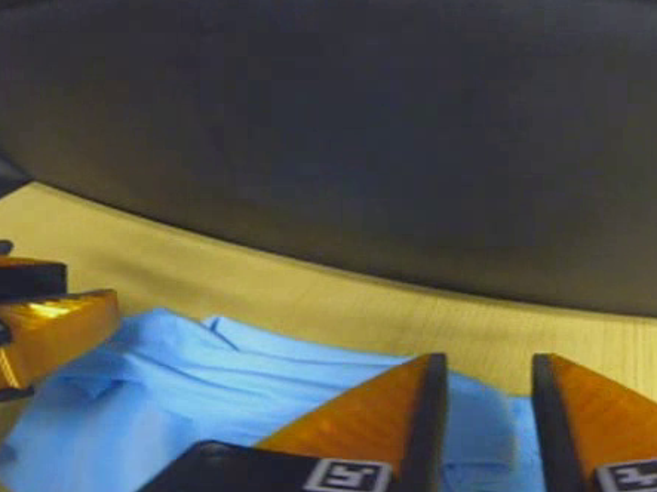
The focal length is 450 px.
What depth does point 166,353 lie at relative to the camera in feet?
0.996

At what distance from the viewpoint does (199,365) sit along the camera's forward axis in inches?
11.60

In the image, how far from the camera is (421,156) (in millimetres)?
213

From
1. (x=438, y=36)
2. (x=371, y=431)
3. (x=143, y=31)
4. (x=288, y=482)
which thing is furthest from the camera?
(x=143, y=31)

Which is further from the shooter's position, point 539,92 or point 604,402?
point 539,92

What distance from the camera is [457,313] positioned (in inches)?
12.41

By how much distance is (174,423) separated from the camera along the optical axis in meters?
0.258

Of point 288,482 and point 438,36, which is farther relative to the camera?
point 438,36

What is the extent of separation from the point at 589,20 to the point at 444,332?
246 mm

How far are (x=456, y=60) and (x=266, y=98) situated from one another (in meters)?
0.105

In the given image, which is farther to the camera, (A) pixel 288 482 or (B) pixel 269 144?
(B) pixel 269 144

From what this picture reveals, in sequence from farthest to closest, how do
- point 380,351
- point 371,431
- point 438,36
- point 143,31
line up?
1. point 380,351
2. point 143,31
3. point 438,36
4. point 371,431

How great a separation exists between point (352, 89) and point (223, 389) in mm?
221

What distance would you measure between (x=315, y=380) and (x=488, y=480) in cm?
12.8

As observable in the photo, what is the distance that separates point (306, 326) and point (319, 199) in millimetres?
110

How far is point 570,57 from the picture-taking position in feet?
0.440

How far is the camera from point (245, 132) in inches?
9.95

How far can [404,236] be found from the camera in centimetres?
28.3

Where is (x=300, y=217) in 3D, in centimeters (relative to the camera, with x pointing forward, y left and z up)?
(31.2, 2.0, 2.2)

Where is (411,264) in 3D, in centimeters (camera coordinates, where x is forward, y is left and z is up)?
(31.3, -5.8, -1.5)

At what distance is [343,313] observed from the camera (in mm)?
332

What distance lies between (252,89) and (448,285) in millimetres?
208

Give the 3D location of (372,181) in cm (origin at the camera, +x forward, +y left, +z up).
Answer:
(24.5, -2.4, 4.0)
